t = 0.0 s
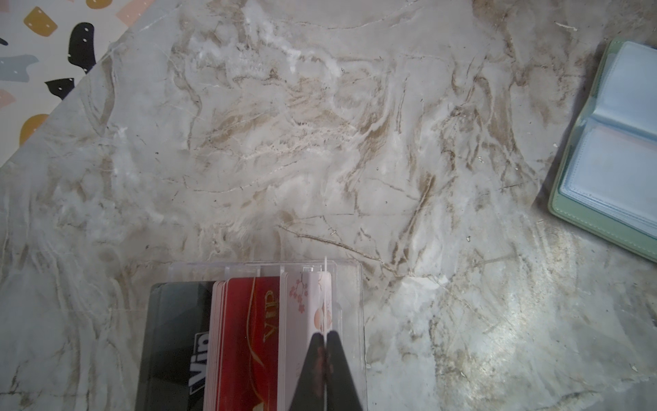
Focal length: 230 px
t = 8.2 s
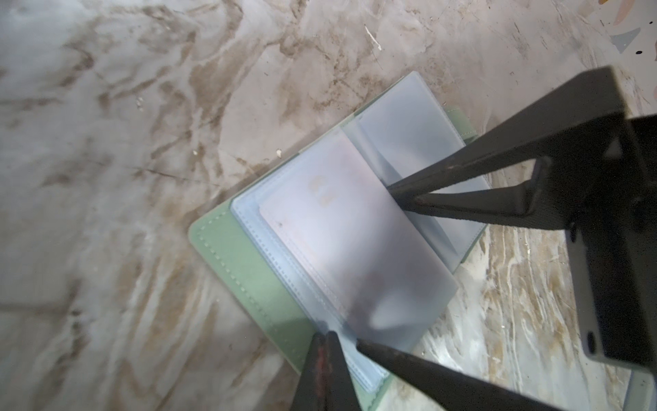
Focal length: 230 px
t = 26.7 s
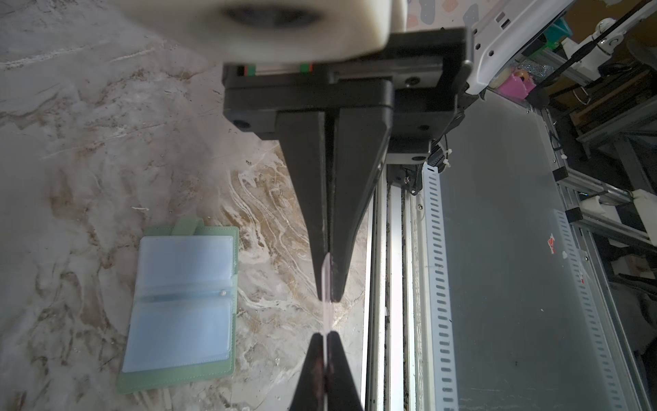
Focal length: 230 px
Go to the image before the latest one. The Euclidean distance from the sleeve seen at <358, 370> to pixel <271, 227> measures 0.067 metres.
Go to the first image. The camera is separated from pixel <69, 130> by 0.250 metres.
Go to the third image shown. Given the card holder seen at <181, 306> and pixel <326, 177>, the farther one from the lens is the card holder seen at <181, 306>.
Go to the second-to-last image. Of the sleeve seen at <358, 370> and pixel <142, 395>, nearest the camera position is pixel <142, 395>.
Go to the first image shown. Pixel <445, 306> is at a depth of 0.175 metres.
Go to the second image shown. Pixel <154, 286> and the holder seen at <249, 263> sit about 0.034 metres from each other.
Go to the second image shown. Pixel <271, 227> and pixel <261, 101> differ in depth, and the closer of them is pixel <271, 227>.
